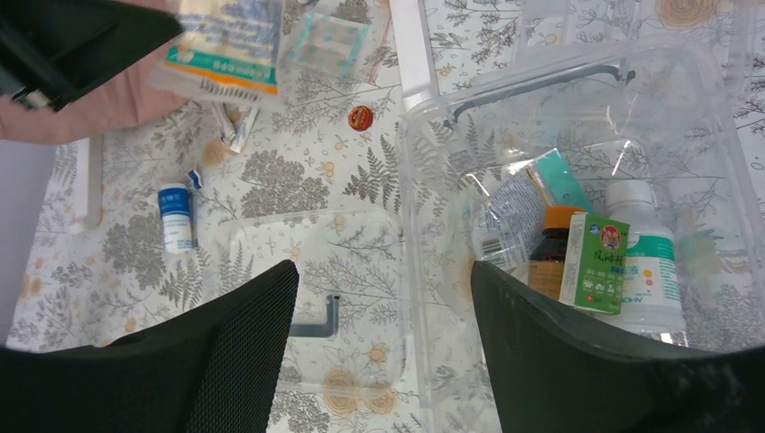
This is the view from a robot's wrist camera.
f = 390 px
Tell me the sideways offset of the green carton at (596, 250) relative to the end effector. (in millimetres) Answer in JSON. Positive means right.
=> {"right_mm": 127}
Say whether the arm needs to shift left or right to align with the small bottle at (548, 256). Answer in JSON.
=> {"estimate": "right"}
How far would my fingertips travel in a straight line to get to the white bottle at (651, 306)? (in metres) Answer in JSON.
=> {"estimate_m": 0.182}
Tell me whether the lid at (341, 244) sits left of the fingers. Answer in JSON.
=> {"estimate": true}
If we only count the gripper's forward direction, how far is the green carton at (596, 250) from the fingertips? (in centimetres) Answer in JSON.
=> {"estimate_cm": 5.4}
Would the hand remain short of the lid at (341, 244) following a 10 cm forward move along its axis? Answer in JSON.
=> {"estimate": true}
